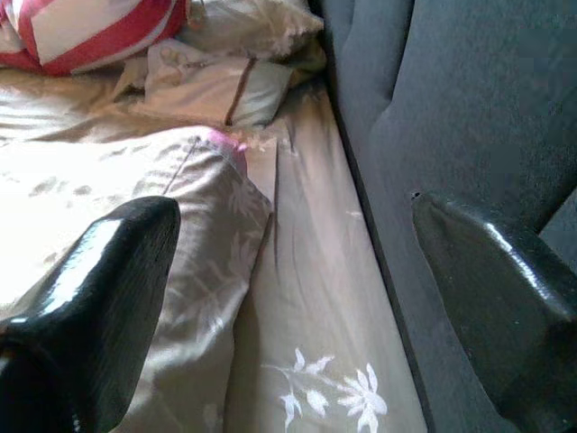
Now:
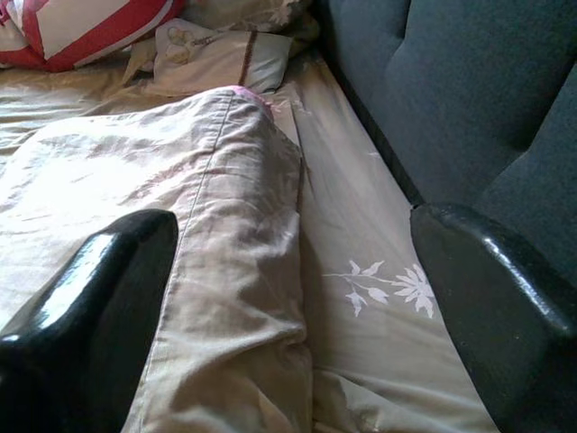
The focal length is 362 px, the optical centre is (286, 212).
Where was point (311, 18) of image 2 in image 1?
[318, 48]
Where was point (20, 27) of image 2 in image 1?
[16, 30]
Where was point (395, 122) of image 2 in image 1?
[375, 189]
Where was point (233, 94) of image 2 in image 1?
[198, 140]
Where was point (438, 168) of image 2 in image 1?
[406, 263]
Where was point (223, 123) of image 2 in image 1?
[173, 177]
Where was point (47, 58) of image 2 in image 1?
[42, 63]
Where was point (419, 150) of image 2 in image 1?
[392, 232]
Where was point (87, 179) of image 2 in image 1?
[14, 226]
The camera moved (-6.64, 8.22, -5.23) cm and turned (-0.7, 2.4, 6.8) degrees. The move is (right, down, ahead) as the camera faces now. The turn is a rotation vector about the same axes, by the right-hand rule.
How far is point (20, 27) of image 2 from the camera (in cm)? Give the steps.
Same point in image 1: (16, 30)
Lens distortion: small
Corrected for the turn = (16, 30) rotated by (0.7, -2.4, -6.8) degrees = (-31, 54)
Parallax in x = -31 - 20 = -51 px
Pixels from centre = -31 - 286 = -317 px
Depth = (focal length * move right - pixels from centre * move ahead) / parallax = (362 * (-6.64) - (-317) * (-5.23)) / (-51) = (-2403.68 - 1657.91) / (-51) = -4061.59 / (-51) = 79.6 cm
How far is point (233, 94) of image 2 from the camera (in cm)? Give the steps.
Same point in image 1: (198, 140)
Lens distortion: small
Corrected for the turn = (198, 140) rotated by (0.7, -2.4, -6.8) degrees = (173, 147)
Parallax in x = 173 - 233 = -60 px
Pixels from centre = 173 - 286 = -113 px
Depth = (focal length * move right - pixels from centre * move ahead) / parallax = (362 * (-6.64) - (-113) * (-5.23)) / (-60) = (-2403.68 - 590.99) / (-60) = -2994.67 / (-60) = 49.9 cm
